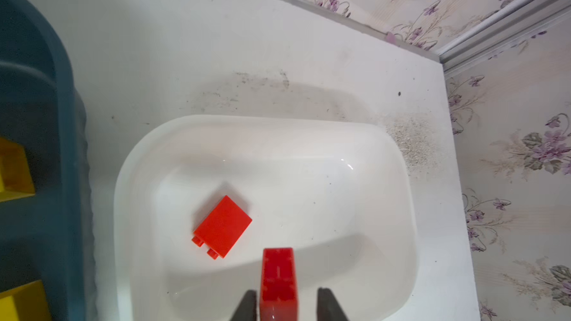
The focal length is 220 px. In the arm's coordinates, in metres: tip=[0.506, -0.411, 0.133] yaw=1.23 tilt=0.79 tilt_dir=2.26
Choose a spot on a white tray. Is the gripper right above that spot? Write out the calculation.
White tray: pixel (128, 175)
Where the gripper would land: (232, 261)
Gap right in the image ≈ -0.072 m
Gap up in the image ≈ 0.055 m
Image right, in the arm's axes = (cos(yaw), sin(yaw)) = (cos(1.23), sin(1.23)) = (0.334, 0.942)
Image up, in the arm's axes = (-sin(yaw), cos(yaw)) = (-0.942, 0.334)
Move = gap right · image right + gap up · image up = -0.072 · (0.334, 0.942) + 0.055 · (-0.942, 0.334) = (-0.076, -0.049) m
Goal = tip + move = (0.506, -0.411) + (-0.076, -0.049) = (0.430, -0.460) m
Length of the move = √((-0.076)² + (-0.049)²) = 0.090 m
Lined up (within 0.02 m)? 0.090 ≥ 0.02, so no
